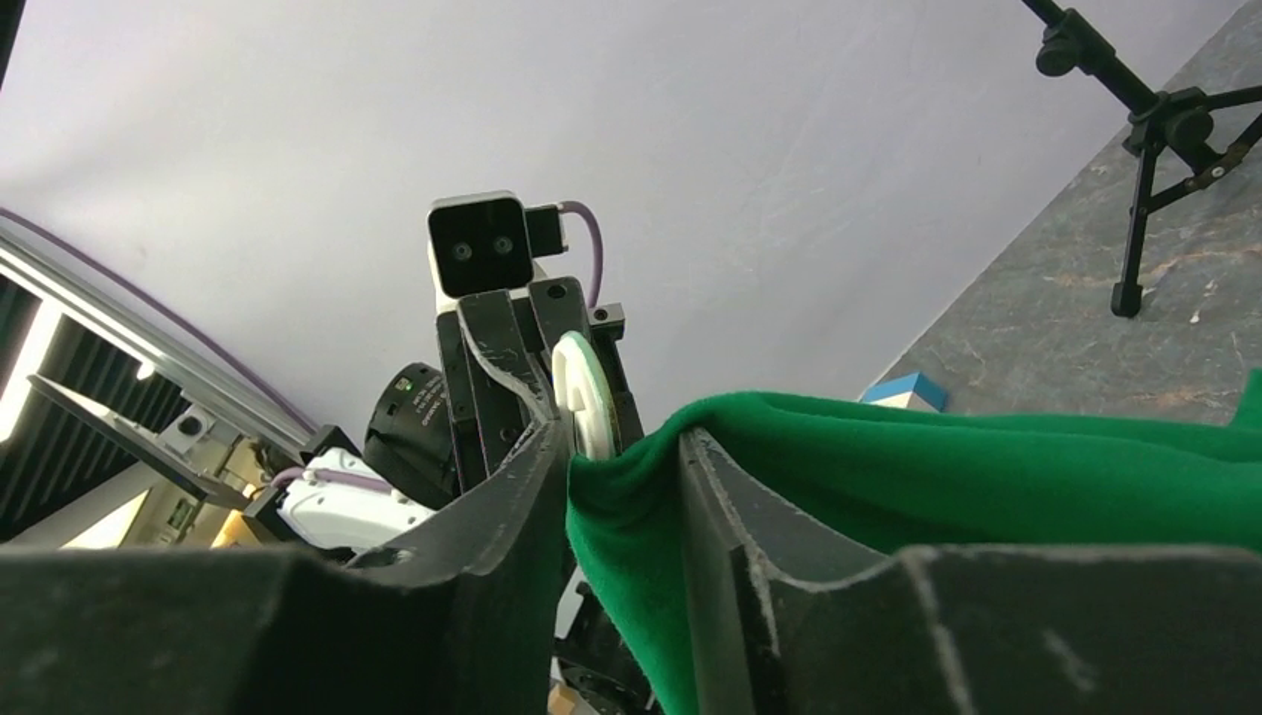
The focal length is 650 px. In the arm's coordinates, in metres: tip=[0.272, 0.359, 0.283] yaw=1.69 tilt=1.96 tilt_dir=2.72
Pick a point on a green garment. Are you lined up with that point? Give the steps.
Green garment: pixel (908, 477)
Spot straight below the gripper: (620, 432)
Offset right in the picture ≈ 0.034 m
Offset up in the picture ≈ -0.015 m
Picture right, in the arm's axes = (cos(yaw), sin(yaw)) = (cos(1.69), sin(1.69)) = (-0.119, 0.993)
Picture up, in the arm's axes = (-sin(yaw), cos(yaw)) = (-0.993, -0.119)
Move = offset right × picture right + offset up × picture up = 0.034 × (-0.119, 0.993) + (-0.015) × (-0.993, -0.119) = (0.011, 0.036) m
Target = tip + move = (0.272, 0.359) + (0.011, 0.036) = (0.283, 0.395) m
Length of the move = √(0.011² + 0.036²) = 0.038 m
Lined up (within 0.02 m)? 0.038 ≥ 0.02, so no
